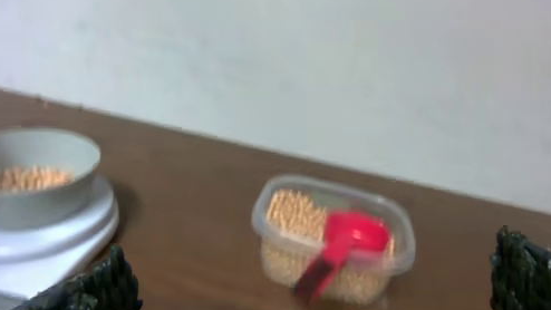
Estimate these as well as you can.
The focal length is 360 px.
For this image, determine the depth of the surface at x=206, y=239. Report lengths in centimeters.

about 40.4 centimeters

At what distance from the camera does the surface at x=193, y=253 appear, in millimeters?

about 381 millimeters

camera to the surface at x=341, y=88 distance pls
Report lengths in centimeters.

about 58.4 centimeters

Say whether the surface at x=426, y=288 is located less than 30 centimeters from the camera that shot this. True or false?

false

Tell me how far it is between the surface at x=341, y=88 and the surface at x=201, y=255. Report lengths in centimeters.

about 34.7 centimeters

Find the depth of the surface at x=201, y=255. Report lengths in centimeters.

about 38.0 centimeters

